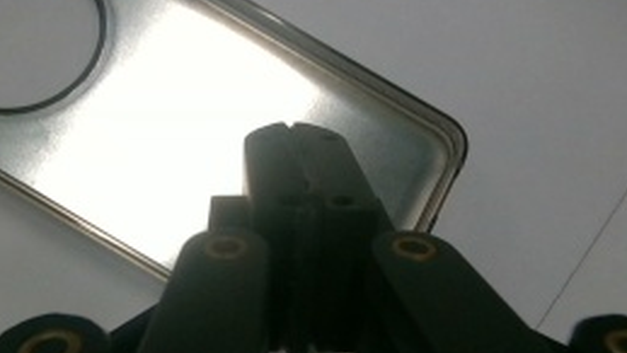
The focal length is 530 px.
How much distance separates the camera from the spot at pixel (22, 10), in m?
0.148m.

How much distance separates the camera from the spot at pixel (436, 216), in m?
0.156m.

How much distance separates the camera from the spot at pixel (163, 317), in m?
0.063m.

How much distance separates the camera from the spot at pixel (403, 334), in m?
0.070m.

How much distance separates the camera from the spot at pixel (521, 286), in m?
0.155m.

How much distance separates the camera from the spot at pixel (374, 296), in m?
0.081m.

